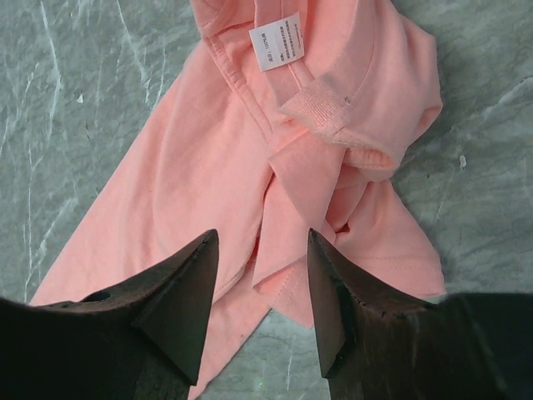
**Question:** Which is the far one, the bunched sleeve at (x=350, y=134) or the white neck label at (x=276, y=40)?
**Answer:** The white neck label.

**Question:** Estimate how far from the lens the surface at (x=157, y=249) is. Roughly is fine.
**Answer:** 31 cm.

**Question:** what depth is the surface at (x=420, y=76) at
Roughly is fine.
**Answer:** 17 cm.

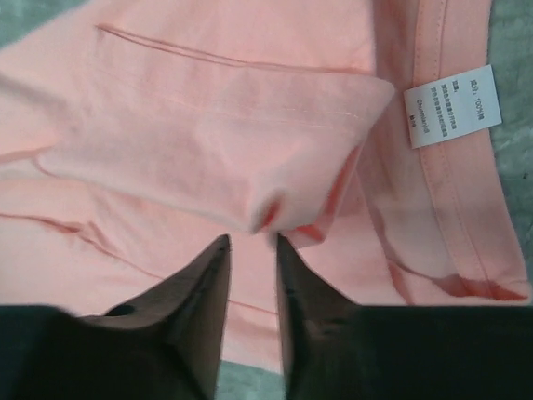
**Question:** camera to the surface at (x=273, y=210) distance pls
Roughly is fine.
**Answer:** 16 cm.

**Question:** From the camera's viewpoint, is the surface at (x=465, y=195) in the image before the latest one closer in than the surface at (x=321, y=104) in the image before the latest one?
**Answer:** No.

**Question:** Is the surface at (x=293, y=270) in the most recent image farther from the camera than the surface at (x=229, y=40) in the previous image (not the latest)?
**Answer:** No.

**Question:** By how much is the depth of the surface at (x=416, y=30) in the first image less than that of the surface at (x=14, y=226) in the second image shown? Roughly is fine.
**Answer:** 13 cm.

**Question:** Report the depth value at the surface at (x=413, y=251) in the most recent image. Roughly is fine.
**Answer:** 18 cm.

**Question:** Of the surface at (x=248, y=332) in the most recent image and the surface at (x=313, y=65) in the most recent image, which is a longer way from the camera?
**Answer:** The surface at (x=248, y=332) in the most recent image.

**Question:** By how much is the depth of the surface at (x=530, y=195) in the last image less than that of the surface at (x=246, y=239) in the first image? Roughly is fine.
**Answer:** 7 cm.

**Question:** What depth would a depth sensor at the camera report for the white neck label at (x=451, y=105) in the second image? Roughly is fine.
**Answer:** 16 cm.

